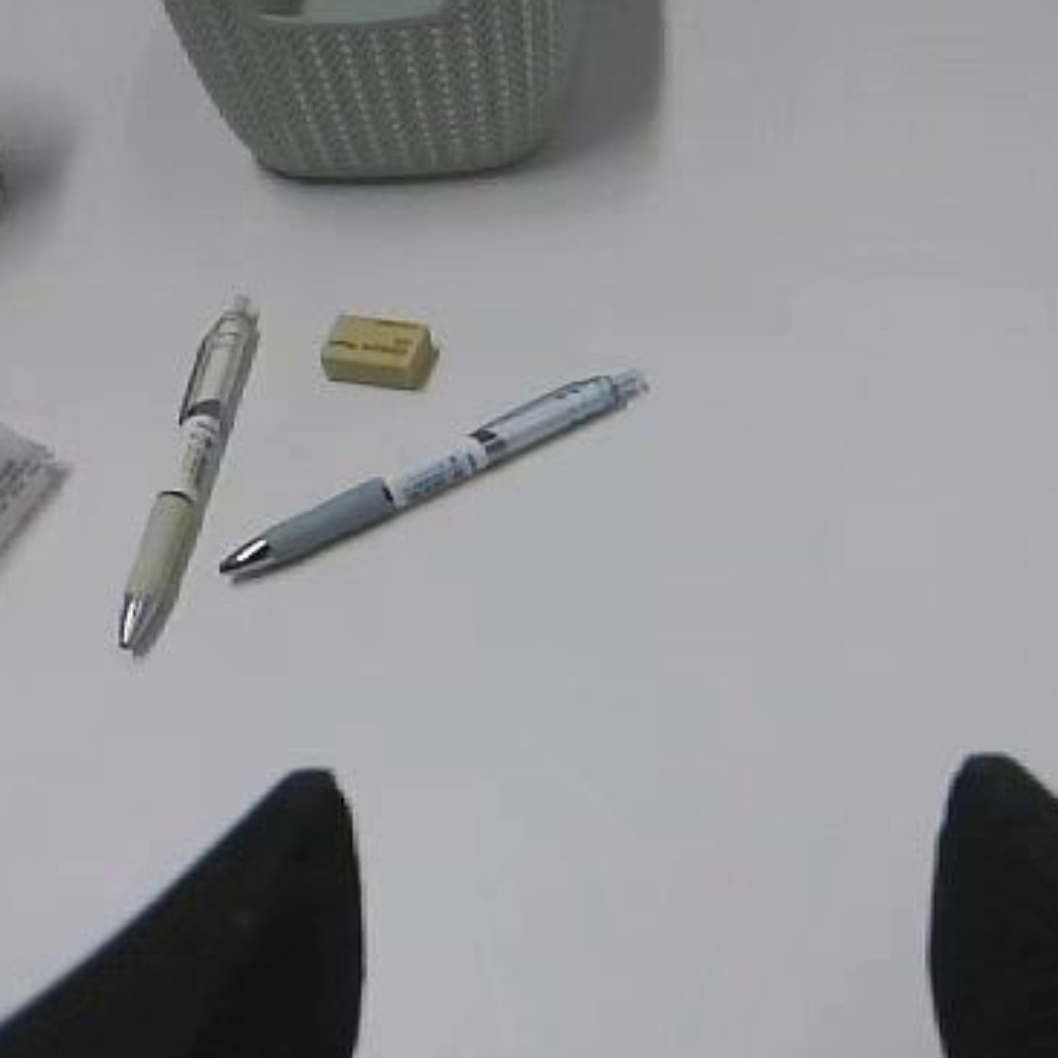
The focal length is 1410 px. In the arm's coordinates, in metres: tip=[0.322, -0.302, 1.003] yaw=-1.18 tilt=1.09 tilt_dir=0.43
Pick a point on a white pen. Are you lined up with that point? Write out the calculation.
White pen: at (206, 414)
Where the gripper would land if lowered straight down: below the image
Gap right in the image ≈ -0.151 m
Gap up in the image ≈ 0.268 m
Image right, in the arm's axes = (cos(yaw), sin(yaw)) = (cos(-1.18), sin(-1.18)) = (0.381, -0.925)
Image up, in the arm's axes = (-sin(yaw), cos(yaw)) = (0.925, 0.381)
Move = gap right × image right + gap up × image up = -0.151 × (0.381, -0.925) + 0.268 × (0.925, 0.381) = (0.190, 0.242) m
Target = tip + move = (0.322, -0.302) + (0.190, 0.242) = (0.512, -0.060) m
Distance to move = √(0.190² + 0.242²) = 0.308 m
Lined up (within 0.02 m)? 0.308 ≥ 0.02, so no
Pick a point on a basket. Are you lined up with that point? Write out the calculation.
Basket: at (380, 53)
Where the gripper would land if lowered straight down: below the image
Gap right in the image ≈ -0.095 m
Gap up in the image ≈ 0.380 m
Image right, in the arm's axes = (cos(yaw), sin(yaw)) = (cos(-1.18), sin(-1.18)) = (0.381, -0.925)
Image up, in the arm's axes = (-sin(yaw), cos(yaw)) = (0.925, 0.381)
Move = gap right × image right + gap up × image up = -0.095 × (0.381, -0.925) + 0.380 × (0.925, 0.381) = (0.315, 0.233) m
Target = tip + move = (0.322, -0.302) + (0.315, 0.233) = (0.637, -0.069) m
Distance to move = √(0.315² + 0.233²) = 0.392 m
Lined up (within 0.02 m)? 0.392 ≥ 0.02, so no
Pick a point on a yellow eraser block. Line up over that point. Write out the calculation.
Yellow eraser block: at (365, 348)
Where the gripper would land if lowered straight down: below the image
Gap right in the image ≈ -0.103 m
Gap up in the image ≈ 0.291 m
Image right, in the arm's axes = (cos(yaw), sin(yaw)) = (cos(-1.18), sin(-1.18)) = (0.381, -0.925)
Image up, in the arm's axes = (-sin(yaw), cos(yaw)) = (0.925, 0.381)
Move = gap right × image right + gap up × image up = -0.103 × (0.381, -0.925) + 0.291 × (0.925, 0.381) = (0.230, 0.206) m
Target = tip + move = (0.322, -0.302) + (0.230, 0.206) = (0.552, -0.096) m
Distance to move = √(0.230² + 0.206²) = 0.309 m
Lined up before the move (within 0.02 m)? 0.309 ≥ 0.02, so no
